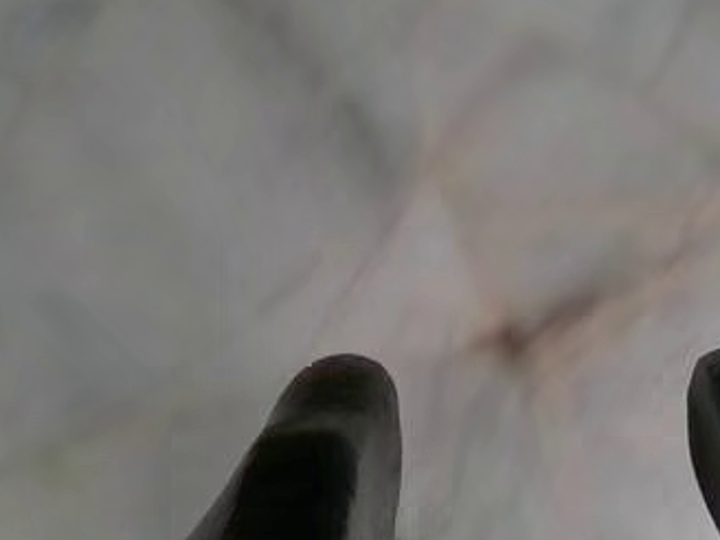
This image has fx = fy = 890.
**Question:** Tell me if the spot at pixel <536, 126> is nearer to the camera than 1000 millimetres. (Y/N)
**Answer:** Y

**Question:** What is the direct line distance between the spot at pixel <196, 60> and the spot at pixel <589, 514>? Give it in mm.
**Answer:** 507 millimetres

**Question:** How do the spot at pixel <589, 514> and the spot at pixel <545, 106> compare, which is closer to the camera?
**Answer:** the spot at pixel <589, 514>

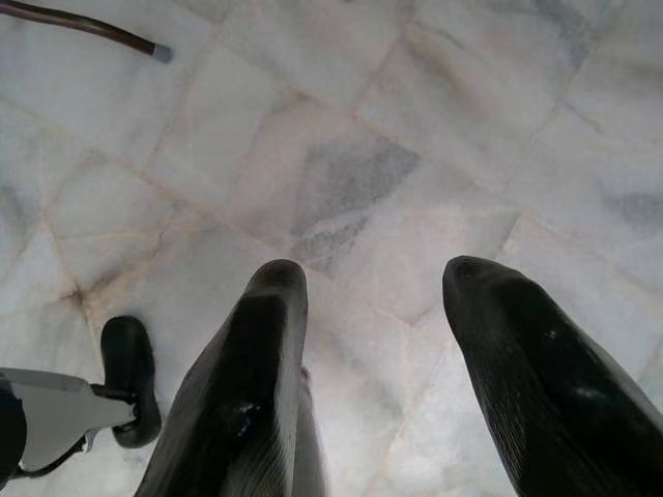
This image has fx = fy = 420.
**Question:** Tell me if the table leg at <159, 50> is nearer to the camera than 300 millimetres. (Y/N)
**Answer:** N

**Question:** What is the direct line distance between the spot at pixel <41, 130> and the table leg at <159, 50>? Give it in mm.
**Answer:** 241 millimetres

